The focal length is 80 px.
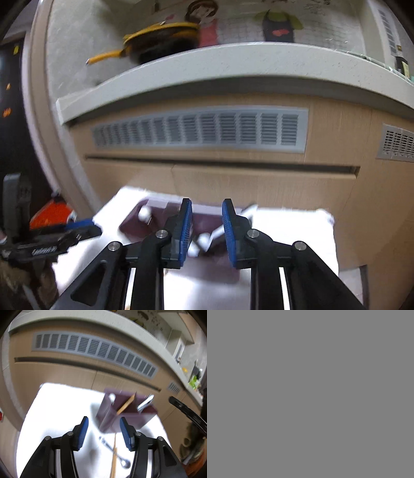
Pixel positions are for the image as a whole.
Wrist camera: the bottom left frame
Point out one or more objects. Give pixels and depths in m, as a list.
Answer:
- metal spoon (125, 463): 0.161 m
- metal utensil (145, 403): 0.261 m
- white cloth (58, 407): 0.230 m
- wooden chopstick (126, 405): 0.233 m

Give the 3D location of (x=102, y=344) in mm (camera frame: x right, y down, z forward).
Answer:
(-3, -186, 233)

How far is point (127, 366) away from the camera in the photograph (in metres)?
0.306

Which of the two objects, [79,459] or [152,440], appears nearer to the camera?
[152,440]

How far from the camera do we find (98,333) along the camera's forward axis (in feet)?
0.668

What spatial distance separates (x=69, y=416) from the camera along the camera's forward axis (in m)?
0.222

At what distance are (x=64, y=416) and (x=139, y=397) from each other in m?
0.251

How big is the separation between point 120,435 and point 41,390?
0.341 m

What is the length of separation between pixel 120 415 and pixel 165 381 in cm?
44.5

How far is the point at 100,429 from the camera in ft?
0.708

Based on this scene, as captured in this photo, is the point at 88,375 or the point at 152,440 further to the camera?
the point at 88,375

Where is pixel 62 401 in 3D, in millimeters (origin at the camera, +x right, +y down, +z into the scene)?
(-144, 14, 255)

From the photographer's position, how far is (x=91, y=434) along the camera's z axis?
205 millimetres

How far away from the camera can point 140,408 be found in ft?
0.851

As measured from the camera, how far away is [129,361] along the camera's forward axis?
0.955 feet

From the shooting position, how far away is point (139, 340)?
0.212m

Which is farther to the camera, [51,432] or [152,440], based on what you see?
[51,432]

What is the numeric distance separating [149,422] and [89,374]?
0.351 m
